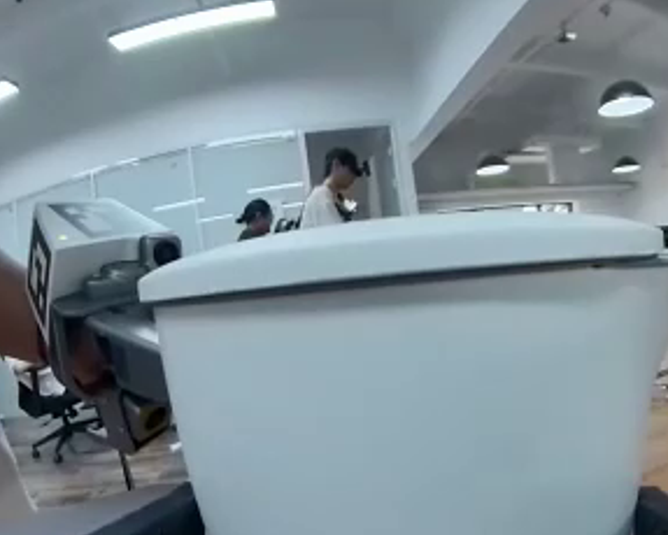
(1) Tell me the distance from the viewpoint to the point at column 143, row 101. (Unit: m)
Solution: around 3.45 metres
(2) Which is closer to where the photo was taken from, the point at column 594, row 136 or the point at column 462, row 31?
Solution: the point at column 462, row 31
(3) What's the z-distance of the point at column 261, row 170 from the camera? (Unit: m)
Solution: around 3.54 metres
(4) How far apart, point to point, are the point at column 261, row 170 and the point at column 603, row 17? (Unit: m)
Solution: around 3.98 metres
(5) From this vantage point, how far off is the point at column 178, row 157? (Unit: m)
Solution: around 3.51 metres
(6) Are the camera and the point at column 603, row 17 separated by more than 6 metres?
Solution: no
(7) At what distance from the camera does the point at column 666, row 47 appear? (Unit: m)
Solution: around 2.88 metres
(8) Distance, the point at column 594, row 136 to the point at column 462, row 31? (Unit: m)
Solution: around 3.86 metres
